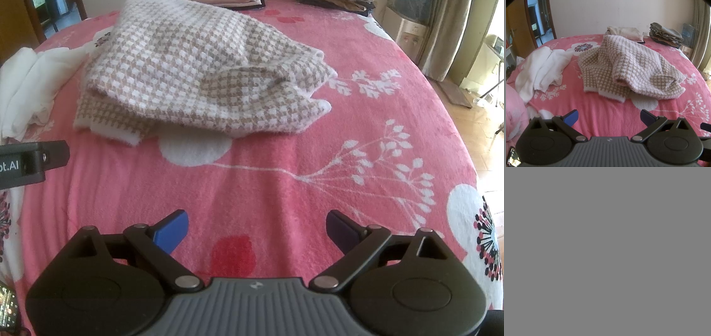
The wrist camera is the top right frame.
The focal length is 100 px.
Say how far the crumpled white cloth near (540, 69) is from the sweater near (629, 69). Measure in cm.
35.1 cm
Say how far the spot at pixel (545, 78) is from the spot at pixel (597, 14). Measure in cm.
156.4 cm
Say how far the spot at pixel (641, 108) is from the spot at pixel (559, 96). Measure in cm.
28.4 cm
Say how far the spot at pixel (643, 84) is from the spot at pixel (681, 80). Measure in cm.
17.8 cm
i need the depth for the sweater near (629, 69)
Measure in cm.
23.6 cm
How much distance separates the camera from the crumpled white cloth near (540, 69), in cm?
32.0 cm
